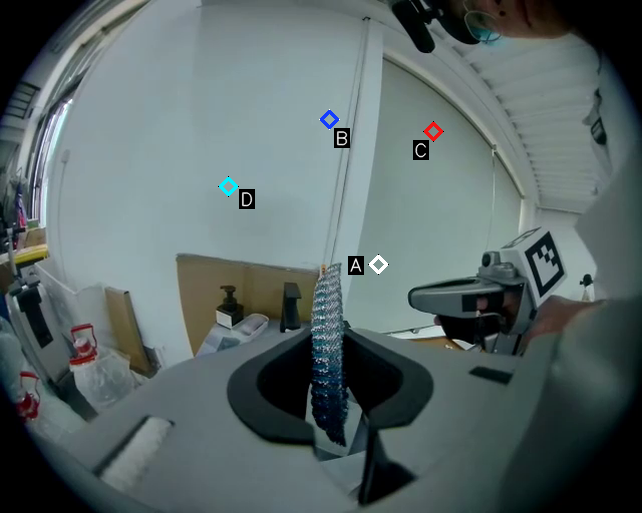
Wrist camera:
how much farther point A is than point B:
337 mm
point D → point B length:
486 mm
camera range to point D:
475 mm
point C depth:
721 mm
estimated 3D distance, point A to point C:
1005 mm
